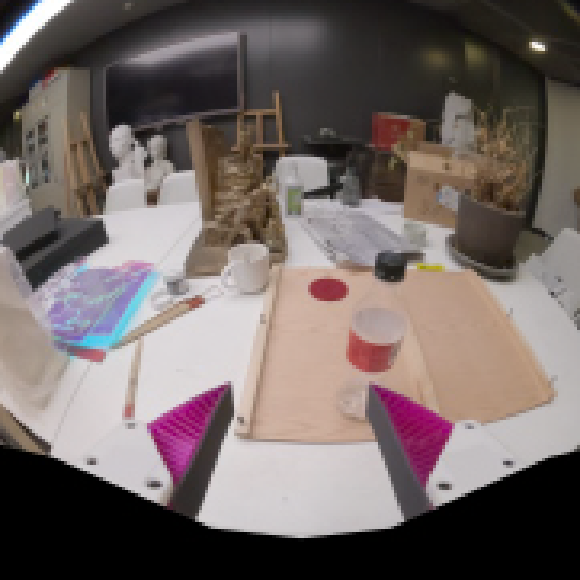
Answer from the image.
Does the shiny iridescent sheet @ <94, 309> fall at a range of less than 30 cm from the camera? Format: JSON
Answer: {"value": false}
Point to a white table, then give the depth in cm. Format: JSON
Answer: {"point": [296, 498], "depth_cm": 26.8}
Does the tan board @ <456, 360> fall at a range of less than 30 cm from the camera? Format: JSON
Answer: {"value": false}
